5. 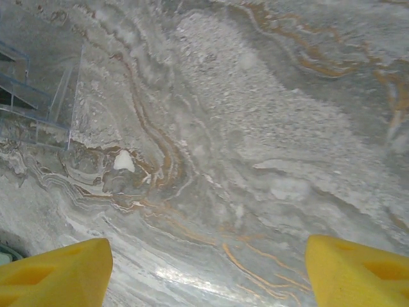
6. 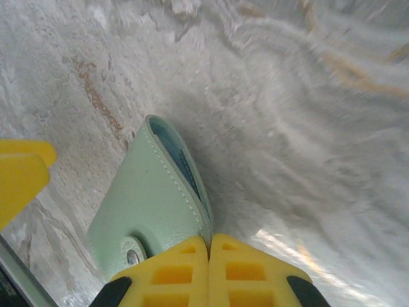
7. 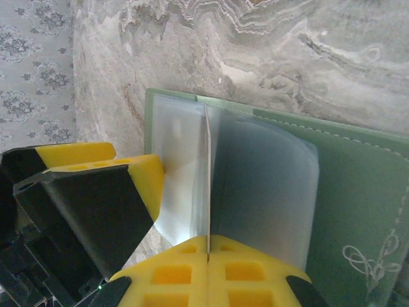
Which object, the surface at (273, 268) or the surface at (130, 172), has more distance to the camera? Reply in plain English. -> It's the surface at (130, 172).
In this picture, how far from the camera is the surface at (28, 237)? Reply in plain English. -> That's 10.9 cm.
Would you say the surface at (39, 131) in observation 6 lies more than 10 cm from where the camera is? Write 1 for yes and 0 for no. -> 1
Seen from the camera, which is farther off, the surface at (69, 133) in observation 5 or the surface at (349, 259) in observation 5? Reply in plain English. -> I'd go with the surface at (69, 133) in observation 5.
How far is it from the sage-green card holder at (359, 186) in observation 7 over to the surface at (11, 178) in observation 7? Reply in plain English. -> About 18.8 cm, straight-line.
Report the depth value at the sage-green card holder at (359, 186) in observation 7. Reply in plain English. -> It's about 7.2 cm away.
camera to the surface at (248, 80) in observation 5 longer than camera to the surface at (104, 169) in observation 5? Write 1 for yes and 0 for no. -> 0
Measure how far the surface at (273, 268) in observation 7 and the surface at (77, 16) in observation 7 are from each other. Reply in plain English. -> Roughly 48.0 cm in a straight line.
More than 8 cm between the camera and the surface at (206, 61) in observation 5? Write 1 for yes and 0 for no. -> 1
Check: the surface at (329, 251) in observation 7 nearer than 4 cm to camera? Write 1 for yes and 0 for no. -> 0
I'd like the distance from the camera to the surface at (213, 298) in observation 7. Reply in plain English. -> It's 5.6 cm away.
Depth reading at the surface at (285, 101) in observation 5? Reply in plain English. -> Its depth is about 16.6 cm.
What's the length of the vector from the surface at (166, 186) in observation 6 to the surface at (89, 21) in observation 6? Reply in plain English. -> Roughly 14.1 cm in a straight line.
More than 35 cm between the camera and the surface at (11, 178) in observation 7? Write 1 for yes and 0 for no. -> 0
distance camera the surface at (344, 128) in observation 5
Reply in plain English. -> Roughly 15.3 cm from the viewpoint.
